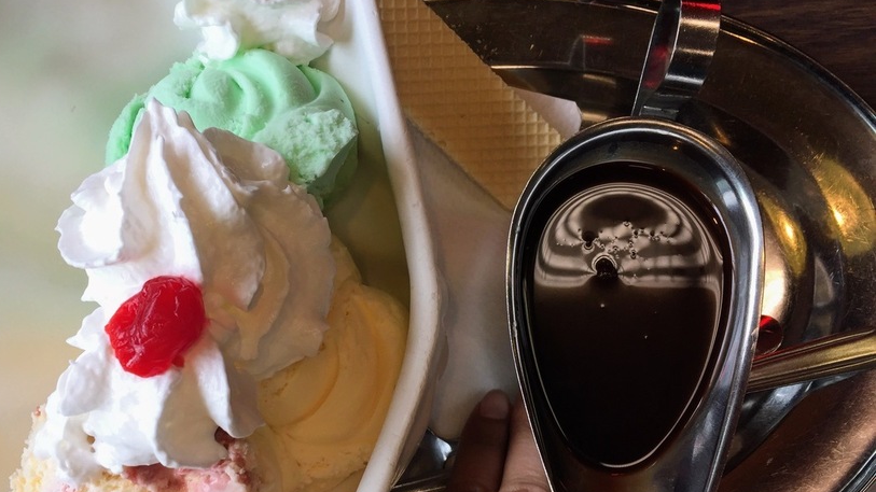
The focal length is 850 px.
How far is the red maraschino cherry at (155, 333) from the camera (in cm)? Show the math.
Endpoints: (105, 326), (205, 326)
Physical size ~ 2.1 cm
Size in the image = 205 - 105 = 100 px
Distance from the camera = focal length * physical size / size in the image = 850 * 2.1 / 100 = 17.9 cm
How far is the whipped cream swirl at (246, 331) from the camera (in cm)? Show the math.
Endpoints: (170, 107), (170, 467)
Physical size ~ 8.0 cm
Size in the image = 467 - 107 = 360 px
Distance from the camera = focal length * physical size / size in the image = 850 * 8.0 / 360 = 18.9 cm
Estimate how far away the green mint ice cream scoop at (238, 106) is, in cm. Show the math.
Endpoints: (119, 114), (355, 161)
Physical size ~ 6.1 cm
Size in the image = sqrt((355 - 119)**2 + (161 - 114)**2) = 241 px
Distance from the camera = focal length * physical size / size in the image = 850 * 6.1 / 241 = 21.5 cm
